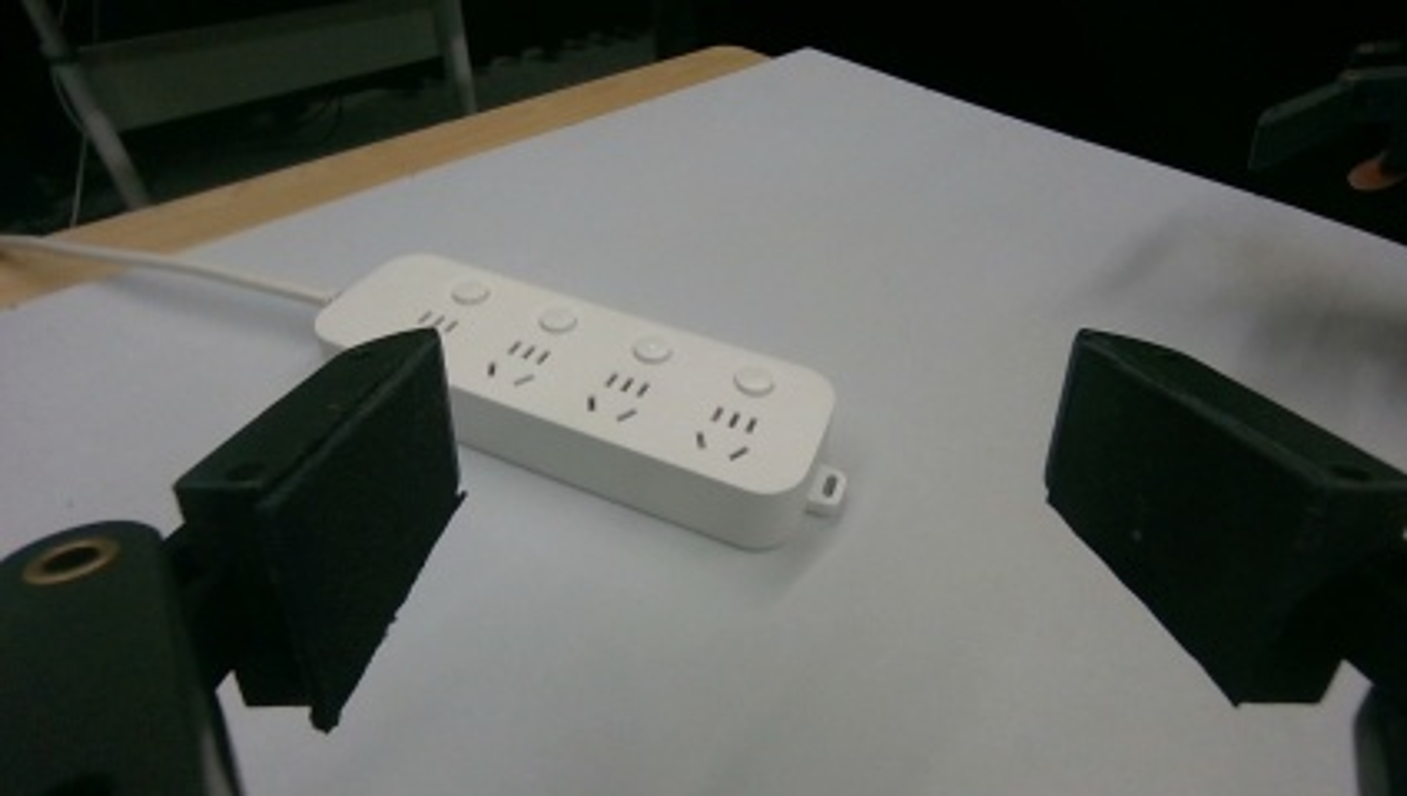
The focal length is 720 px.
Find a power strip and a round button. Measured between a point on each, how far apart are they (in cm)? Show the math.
Power strip: pixel (648, 412), depth ≈ 25.8 cm
Round button: pixel (754, 383), depth ≈ 27.1 cm
Difference in the image plane ≈ 4.0 cm
Depth difference = 27.1 - 25.8 = 1.3 cm
Straight-line distance = sqrt(difference in the image plane^2 + depth difference^2) = sqrt(4.0^2 + 1.3^2) = 4.2 cm
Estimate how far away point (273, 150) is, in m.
1.749
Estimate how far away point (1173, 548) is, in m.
0.080
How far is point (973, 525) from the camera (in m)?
0.267
